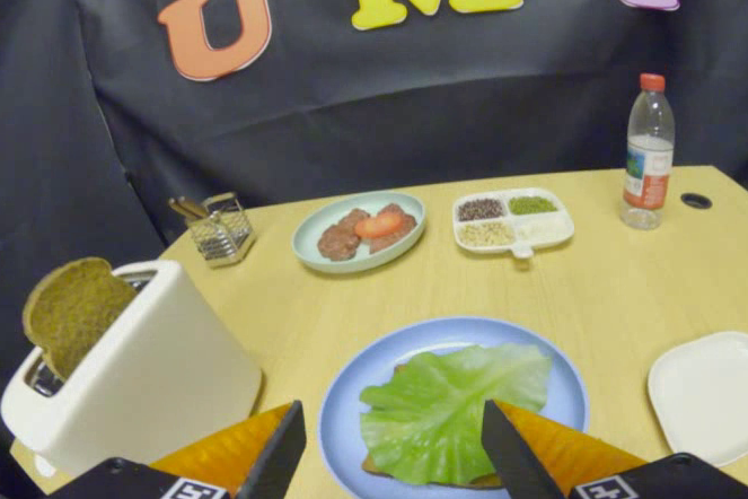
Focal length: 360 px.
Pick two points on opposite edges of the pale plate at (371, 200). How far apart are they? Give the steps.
Actual size ~ 19.9 cm
Edges: (294, 249), (424, 216)
Apparent size = sqrt((424 - 294)**2 + (249 - 216)**2) = 134 px
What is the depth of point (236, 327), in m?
0.404
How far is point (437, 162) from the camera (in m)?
0.746
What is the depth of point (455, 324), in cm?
31.5
